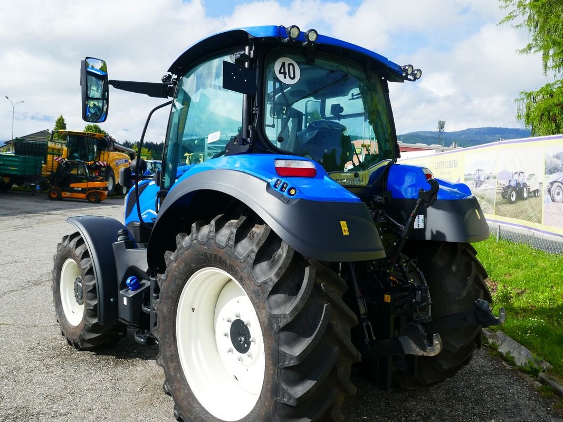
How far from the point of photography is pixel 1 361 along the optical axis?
11.9 feet

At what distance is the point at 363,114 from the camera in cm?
315

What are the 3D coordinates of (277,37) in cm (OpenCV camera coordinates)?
(-2, -100, 254)

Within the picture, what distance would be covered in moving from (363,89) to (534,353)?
2.65 meters

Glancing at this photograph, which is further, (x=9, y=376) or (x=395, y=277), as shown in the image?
(x=9, y=376)

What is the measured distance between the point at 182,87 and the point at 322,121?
124cm

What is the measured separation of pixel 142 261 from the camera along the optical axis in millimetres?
3450

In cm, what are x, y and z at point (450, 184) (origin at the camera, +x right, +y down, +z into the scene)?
(125, -20, 326)

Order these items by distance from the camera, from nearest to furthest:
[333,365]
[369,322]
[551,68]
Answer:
[333,365] < [369,322] < [551,68]

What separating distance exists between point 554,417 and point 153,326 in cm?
270

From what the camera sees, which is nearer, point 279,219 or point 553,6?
point 279,219

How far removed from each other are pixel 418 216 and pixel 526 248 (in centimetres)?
547

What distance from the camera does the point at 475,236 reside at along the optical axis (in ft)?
9.31

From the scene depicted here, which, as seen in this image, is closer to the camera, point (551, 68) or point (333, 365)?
point (333, 365)

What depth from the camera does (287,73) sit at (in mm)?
2730

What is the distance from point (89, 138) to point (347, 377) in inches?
876

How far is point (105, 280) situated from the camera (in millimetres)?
3585

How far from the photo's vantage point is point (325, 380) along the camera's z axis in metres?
2.03

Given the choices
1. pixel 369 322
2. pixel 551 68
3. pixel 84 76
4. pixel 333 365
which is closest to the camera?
pixel 333 365

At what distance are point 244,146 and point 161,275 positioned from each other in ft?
3.12

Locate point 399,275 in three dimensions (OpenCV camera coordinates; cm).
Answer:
(77, 42, 286)

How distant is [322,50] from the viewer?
2.85 metres

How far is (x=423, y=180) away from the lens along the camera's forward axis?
297cm
